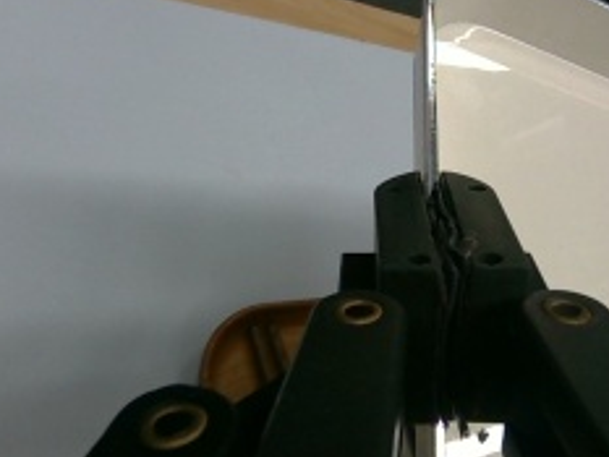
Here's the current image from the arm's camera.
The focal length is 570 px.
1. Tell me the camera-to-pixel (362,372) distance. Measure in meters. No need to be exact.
0.06 m
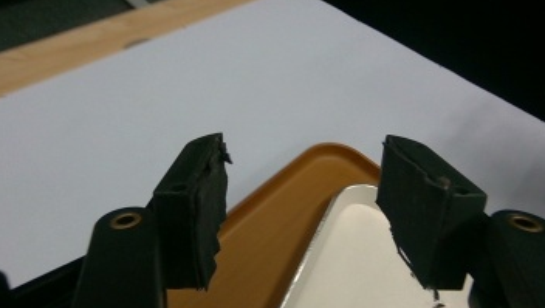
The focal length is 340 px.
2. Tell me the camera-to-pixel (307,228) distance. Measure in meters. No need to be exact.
0.25 m
